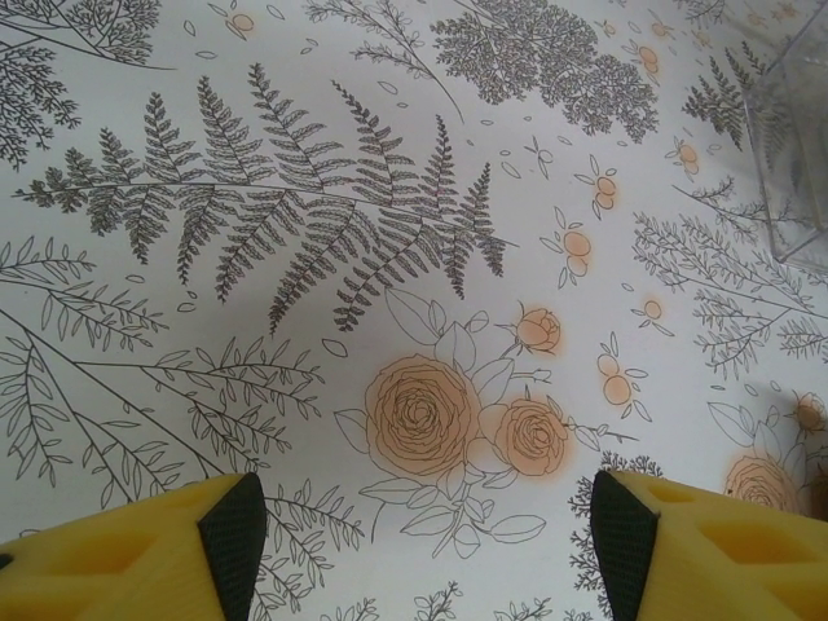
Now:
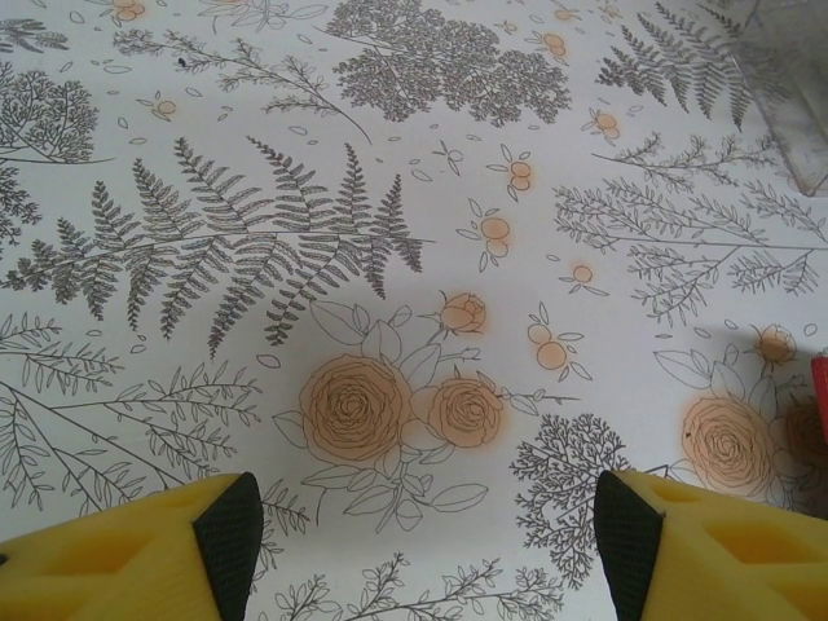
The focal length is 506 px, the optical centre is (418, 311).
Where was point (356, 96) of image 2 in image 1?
[452, 64]
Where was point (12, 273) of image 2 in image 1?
[37, 184]
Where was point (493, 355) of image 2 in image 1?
[563, 380]
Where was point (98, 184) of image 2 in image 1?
[155, 96]
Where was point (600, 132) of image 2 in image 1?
[682, 164]
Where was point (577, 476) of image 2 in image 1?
hidden
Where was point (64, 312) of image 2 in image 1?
[99, 246]
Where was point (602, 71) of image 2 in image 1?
[689, 100]
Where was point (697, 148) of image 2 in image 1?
[764, 201]
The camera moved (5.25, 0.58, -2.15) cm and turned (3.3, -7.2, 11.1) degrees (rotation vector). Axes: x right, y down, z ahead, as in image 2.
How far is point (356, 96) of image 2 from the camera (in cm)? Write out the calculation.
Same point in image 1: (452, 64)
Lens distortion: small
With the camera's turn undone = (452, 64) rotated by (-3.3, 7.2, -11.1) degrees = (470, 89)
Disparity in x = 470 − 356 = 114 px
Pixels from centre = 470 − 418 = 52 px
Depth = (focal length × move right − pixels from centre × move ahead) ÷ disparity = (506 × 5.25 − 52 × (-2.15)) ÷ 114 = (2656.5 − (-111.8)) ÷ 114 = 2768.3 ÷ 114 = 24.3 cm
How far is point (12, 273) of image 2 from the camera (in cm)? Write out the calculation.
Same point in image 1: (37, 184)
Lens distortion: small
With the camera's turn undone = (37, 184) rotated by (-3.3, 7.2, -11.1) degrees = (118, 286)
Disparity in x = 118 − 12 = 106 px
Pixels from centre = 118 − 418 = -300 px
Depth = (focal length × move right − pixels from centre × move ahead) ÷ disparity = (506 × 5.25 − (-300) × (-2.15)) ÷ 106 = (2656.5 − 645) ÷ 106 = 2011.5 ÷ 106 = 19.0 cm
